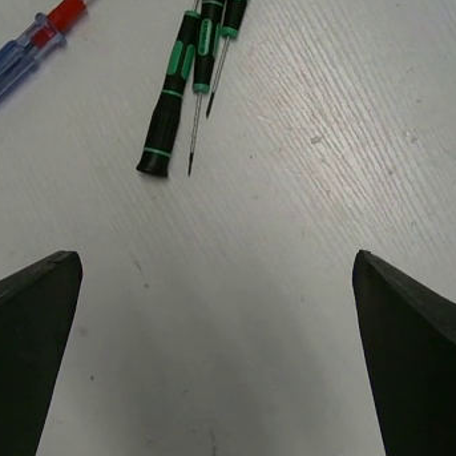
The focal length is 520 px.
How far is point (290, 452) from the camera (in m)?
0.304
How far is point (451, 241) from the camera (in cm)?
29.8
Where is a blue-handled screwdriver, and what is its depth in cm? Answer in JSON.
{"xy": [19, 57], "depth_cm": 30.2}
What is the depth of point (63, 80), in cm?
31.4
